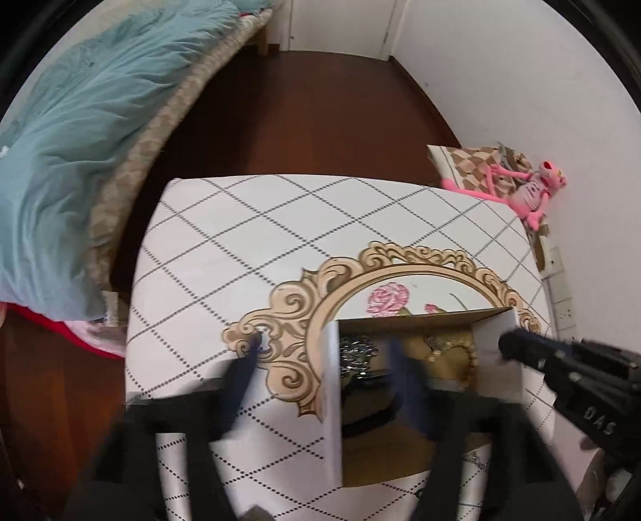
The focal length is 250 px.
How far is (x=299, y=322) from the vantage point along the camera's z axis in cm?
22.3

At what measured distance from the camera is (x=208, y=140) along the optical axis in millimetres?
885

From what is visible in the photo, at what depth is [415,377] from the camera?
7.5 cm

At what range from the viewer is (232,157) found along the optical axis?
2.821ft

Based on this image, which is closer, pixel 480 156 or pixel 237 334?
pixel 237 334

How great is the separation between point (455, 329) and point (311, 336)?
153mm

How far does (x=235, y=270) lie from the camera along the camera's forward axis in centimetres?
23.3

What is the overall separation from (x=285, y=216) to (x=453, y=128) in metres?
1.246

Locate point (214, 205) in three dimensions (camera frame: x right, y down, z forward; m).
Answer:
(-0.124, -0.077, 0.259)

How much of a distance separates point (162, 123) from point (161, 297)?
1.245ft

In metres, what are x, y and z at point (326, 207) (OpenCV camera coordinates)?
(0.005, -0.073, 0.273)

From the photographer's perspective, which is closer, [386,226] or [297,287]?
[297,287]

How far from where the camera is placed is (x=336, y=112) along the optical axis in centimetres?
105.2

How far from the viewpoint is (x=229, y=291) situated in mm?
225

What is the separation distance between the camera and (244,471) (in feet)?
0.531

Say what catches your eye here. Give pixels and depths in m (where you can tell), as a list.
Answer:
- blue quilt (68, 132)
- table (248, 225): 0.254 m
- gold bead bracelet (453, 349)
- open cardboard box (333, 385): 0.141 m
- pink plush toy (521, 188): 0.559 m

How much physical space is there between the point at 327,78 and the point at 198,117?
843mm

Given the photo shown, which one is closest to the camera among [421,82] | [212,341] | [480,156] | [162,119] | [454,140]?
[212,341]
